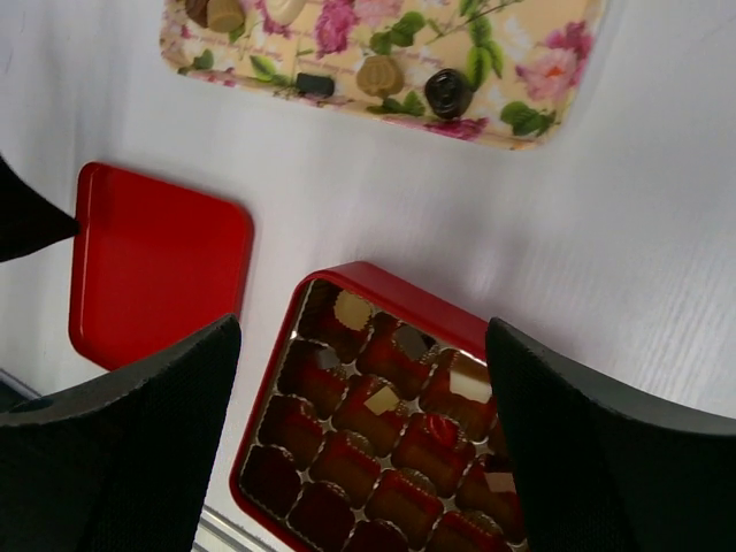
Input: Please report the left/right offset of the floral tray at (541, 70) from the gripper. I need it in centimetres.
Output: right 9.8
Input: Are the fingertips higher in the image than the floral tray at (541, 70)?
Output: no
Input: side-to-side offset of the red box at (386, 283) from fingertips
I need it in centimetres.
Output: right 1.3
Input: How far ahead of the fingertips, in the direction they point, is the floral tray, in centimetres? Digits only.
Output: 16.7
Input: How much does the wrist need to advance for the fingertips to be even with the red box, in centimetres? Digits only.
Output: 9.3
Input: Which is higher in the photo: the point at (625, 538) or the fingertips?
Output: the fingertips
